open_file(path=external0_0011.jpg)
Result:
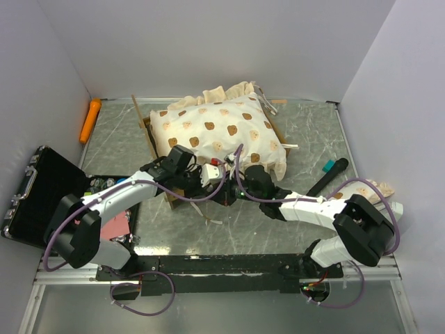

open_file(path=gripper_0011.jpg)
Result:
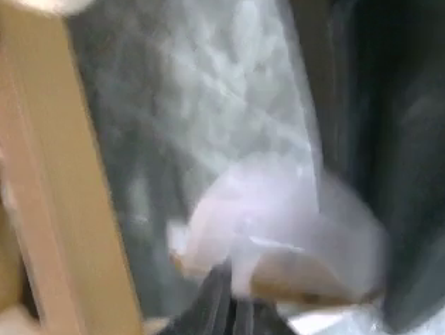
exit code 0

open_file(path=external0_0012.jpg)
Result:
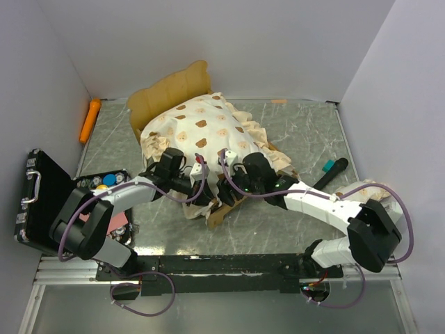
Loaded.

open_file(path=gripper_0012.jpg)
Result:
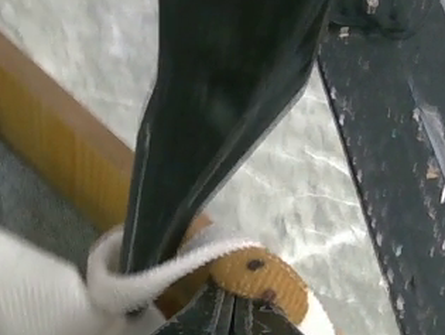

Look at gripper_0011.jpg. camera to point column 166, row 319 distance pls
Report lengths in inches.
9.3 inches

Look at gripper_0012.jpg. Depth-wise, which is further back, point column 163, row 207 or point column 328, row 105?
point column 328, row 105

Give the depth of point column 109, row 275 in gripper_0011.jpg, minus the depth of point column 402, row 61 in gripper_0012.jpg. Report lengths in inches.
-8.8 inches

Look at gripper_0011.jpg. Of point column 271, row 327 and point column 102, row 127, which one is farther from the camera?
point column 102, row 127

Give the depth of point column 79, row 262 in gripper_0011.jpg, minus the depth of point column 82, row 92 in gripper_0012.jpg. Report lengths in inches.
-6.4 inches

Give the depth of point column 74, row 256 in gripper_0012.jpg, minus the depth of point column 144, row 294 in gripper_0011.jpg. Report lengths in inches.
-2.2 inches

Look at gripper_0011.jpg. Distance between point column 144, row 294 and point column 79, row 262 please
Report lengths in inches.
3.6 inches

